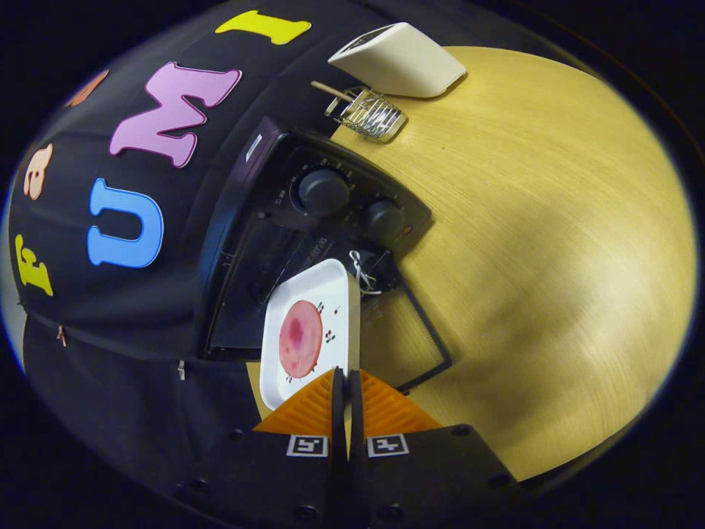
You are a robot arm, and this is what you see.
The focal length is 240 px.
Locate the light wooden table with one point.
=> (535,256)
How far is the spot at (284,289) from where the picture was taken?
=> 23.3 centimetres
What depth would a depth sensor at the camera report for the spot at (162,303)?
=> 66.1 centimetres
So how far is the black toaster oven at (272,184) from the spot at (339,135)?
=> 43.3 centimetres
